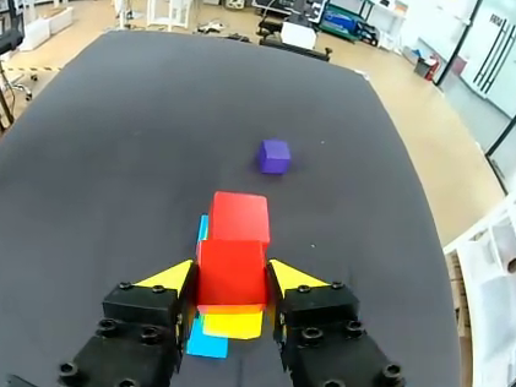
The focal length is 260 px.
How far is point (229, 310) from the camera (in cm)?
9.7
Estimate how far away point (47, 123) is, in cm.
30.5
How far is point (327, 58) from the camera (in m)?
2.106
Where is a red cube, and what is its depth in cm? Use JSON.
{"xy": [231, 263], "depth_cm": 10.2}
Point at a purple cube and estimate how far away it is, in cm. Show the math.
Pixel: (275, 151)
Opposite edges: (274, 140), (274, 174)
Span in the image = 174 - 140 = 34 px
Actual span: about 4.1 cm
Depth = focal length * actual span / span in the image = 260 * 4.1 / 34 = 31.4 cm
